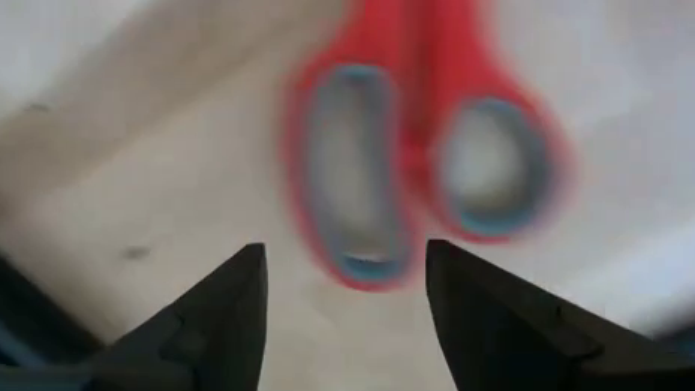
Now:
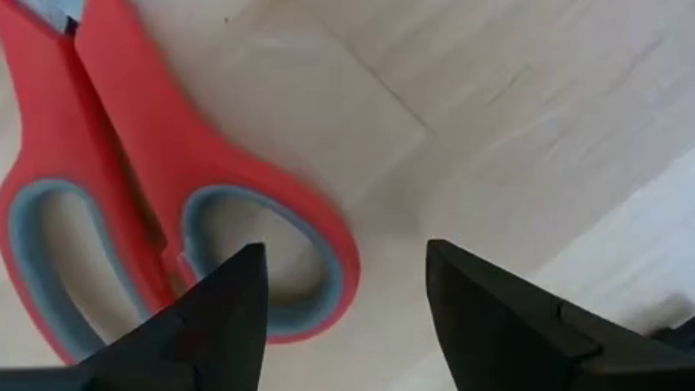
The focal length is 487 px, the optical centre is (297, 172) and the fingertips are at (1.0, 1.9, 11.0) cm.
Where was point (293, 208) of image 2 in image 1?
[538, 128]
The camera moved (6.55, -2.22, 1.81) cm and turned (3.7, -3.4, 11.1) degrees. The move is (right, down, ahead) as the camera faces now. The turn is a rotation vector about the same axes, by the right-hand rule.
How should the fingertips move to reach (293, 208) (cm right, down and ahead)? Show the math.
In image 1: (538, 128)
Lens distortion: small
Without the rotation = (538, 128) rotated by (-3.7, 3.4, -11.1) degrees = (563, 109)
Parallax in x = 563 − 293 = 270 px
Pixels from centre = 563 − 297 = 266 px
Depth = (focal length × move right − pixels from centre × move ahead) ÷ parallax = (487 × 6.55 − 266 × 1.81) ÷ 270 = (3189.85 − 481.46) ÷ 270 = 2708.39 ÷ 270 = 10.0 cm
Right of the camera = (x − centre x) × depth ÷ focal length = (293 − 297) × 10.0 ÷ 487 = -0.1 cm
Down from the camera = (y − centre y) × depth ÷ focal length = (208 − 172) × 10.0 ÷ 487 = 0.7 cm
Offset = (right, down, depth) − fingertips = (-0.1, 0.7, 10.0) − (1.0, 1.9, 11.0) = (-1.1, -1.2, -1.0) cm
Between the fingers? maybe
